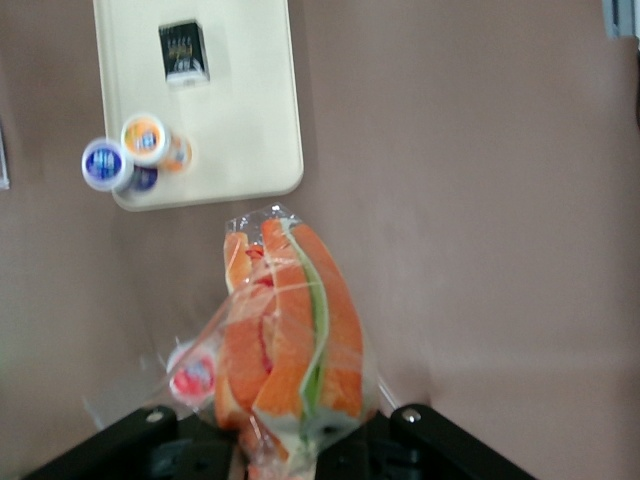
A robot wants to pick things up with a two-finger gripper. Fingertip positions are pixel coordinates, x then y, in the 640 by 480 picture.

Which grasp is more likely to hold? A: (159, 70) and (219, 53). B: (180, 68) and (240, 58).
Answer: A

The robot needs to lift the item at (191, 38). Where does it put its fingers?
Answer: [[162, 62], [214, 52]]

